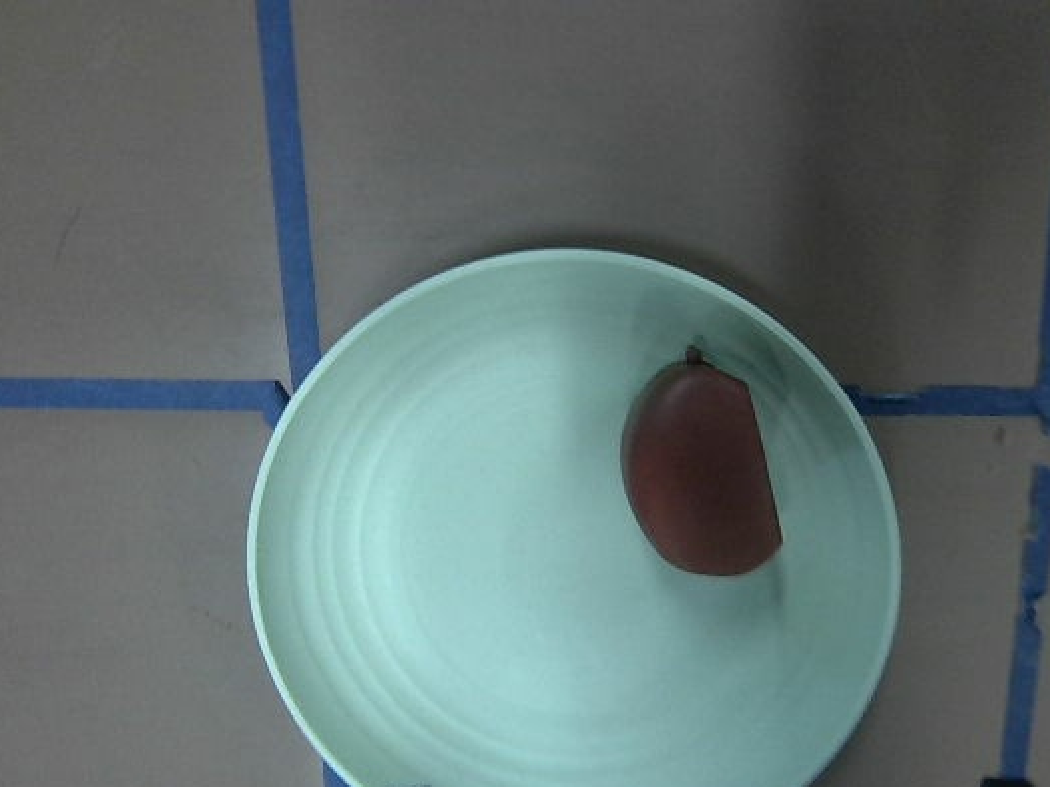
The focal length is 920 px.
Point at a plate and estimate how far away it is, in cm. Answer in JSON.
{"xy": [475, 626], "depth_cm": 30.9}
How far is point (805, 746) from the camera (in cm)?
30.4
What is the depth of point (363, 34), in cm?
26.9
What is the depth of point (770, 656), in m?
0.31
